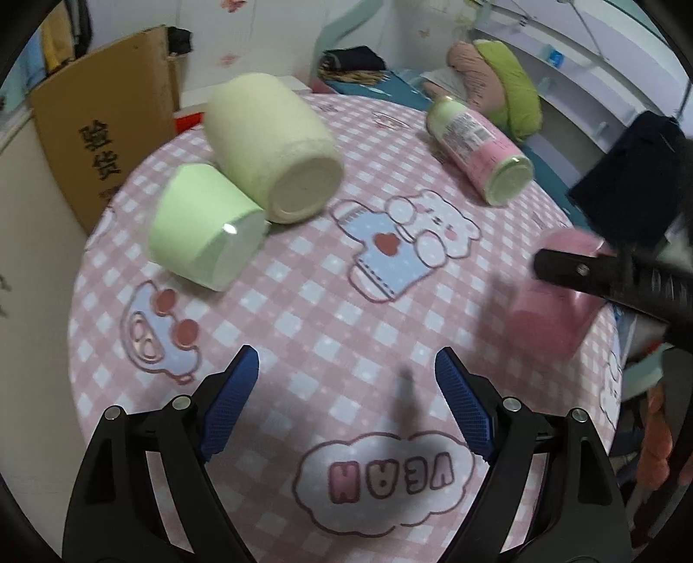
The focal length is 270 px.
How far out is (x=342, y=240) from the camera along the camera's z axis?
0.177 m

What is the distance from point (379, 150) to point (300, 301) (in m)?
0.189

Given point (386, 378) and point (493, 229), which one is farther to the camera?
point (493, 229)

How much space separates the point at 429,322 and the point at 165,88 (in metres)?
1.026

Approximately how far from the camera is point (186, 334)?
0.123m

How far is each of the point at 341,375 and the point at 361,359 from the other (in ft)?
0.046

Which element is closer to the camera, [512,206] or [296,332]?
[296,332]

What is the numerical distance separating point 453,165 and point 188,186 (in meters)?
0.274

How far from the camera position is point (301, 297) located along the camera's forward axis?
0.490 feet

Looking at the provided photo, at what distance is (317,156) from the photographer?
132 mm

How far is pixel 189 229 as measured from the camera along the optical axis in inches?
3.99

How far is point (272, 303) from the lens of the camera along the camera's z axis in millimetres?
144

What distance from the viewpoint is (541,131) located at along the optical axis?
118.0cm

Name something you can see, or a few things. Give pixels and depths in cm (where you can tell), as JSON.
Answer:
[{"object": "cream cup", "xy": [277, 152], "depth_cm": 12.3}, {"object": "cardboard box", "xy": [104, 121]}, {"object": "pink checked tablecloth", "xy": [329, 312], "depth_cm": 14.8}, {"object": "light green cup", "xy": [199, 234], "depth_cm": 10.3}]

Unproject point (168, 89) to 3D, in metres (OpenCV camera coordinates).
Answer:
(-0.649, -0.690, 0.611)

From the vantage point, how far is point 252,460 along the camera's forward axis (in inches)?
3.87

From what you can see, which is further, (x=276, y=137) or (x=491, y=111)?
(x=491, y=111)

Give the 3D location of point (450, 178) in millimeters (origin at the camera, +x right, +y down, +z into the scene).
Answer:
(110, -107, 254)
